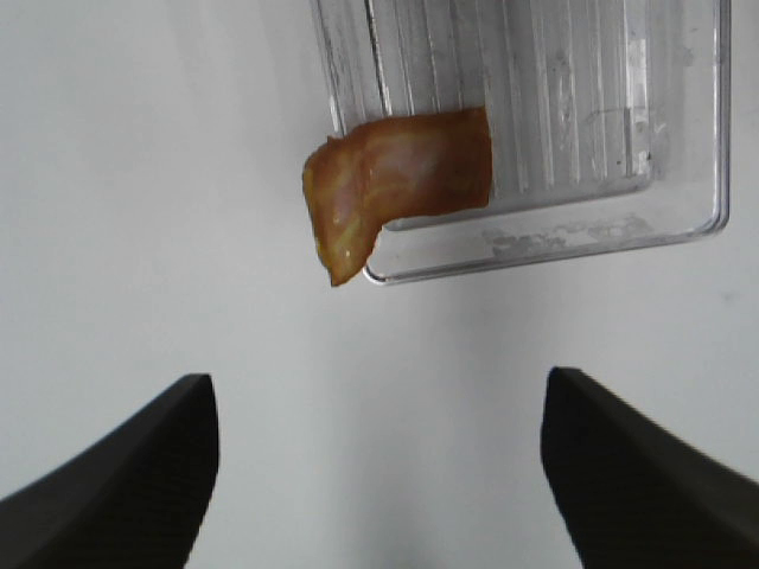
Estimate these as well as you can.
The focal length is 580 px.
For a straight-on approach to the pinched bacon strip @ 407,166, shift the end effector 1.5 cm to the right and 2.1 cm up.
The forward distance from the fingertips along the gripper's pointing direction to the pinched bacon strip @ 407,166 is 14.6 cm.
